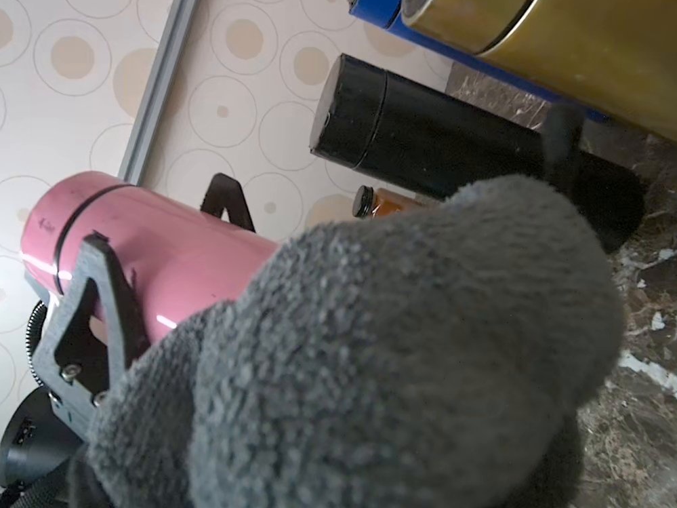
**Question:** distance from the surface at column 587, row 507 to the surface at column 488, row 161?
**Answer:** About 8.3 inches.

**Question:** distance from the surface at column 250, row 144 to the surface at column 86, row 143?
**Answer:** About 9.4 inches.

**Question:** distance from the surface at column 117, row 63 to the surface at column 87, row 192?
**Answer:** About 21.2 inches.

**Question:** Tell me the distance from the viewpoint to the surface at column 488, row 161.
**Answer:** About 11.1 inches.

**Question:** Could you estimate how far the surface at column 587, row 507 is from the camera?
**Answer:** About 12.0 inches.

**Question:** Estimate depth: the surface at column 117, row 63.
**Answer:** About 25.5 inches.

